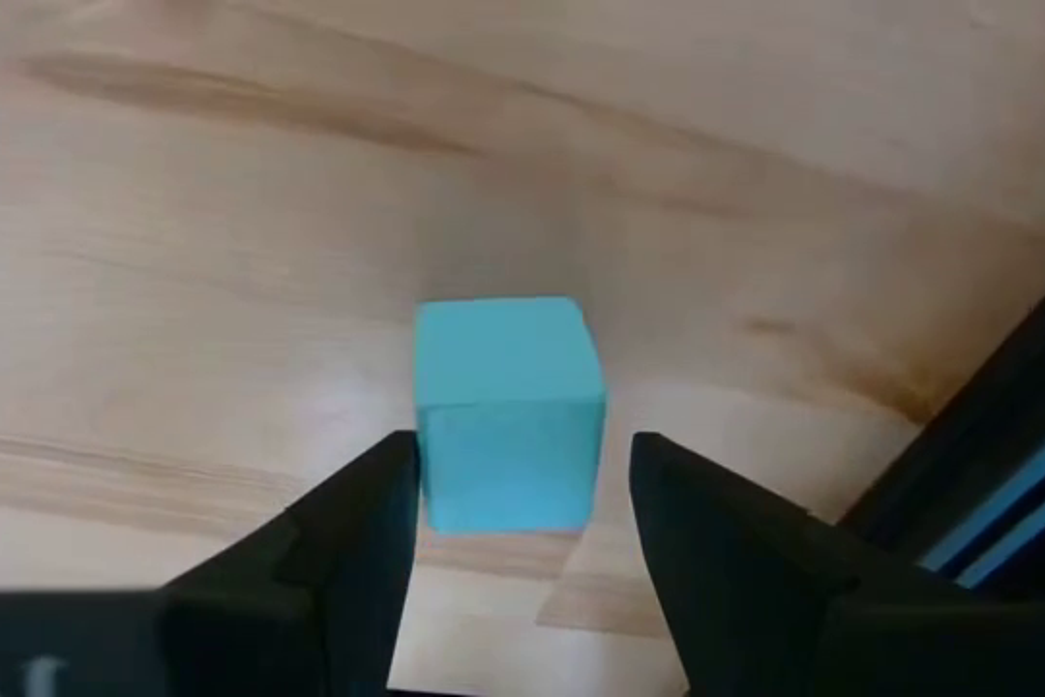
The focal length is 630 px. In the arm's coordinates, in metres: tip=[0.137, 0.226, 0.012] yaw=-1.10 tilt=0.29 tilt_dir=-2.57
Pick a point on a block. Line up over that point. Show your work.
Block: at (507, 411)
Where the gripper would land: (532, 449)
Offset right in the image ≈ -0.006 m
Offset up in the image ≈ 0.017 m
Image right, in the arm's axes = (cos(yaw), sin(yaw)) = (cos(-1.10), sin(-1.10)) = (0.454, -0.891)
Image up, in the arm's axes = (-sin(yaw), cos(yaw)) = (0.891, 0.454)
Move = offset right × image right + offset up × image up = -0.006 × (0.454, -0.891) + 0.017 × (0.891, 0.454) = (0.012, 0.013) m
New position = tip + move = (0.137, 0.226) + (0.012, 0.013) = (0.149, 0.239) m
Length of the move = √(0.012² + 0.013²) = 0.018 m
Lined up before moving (within 0.02 m)? 0.018 < 0.02, so yes
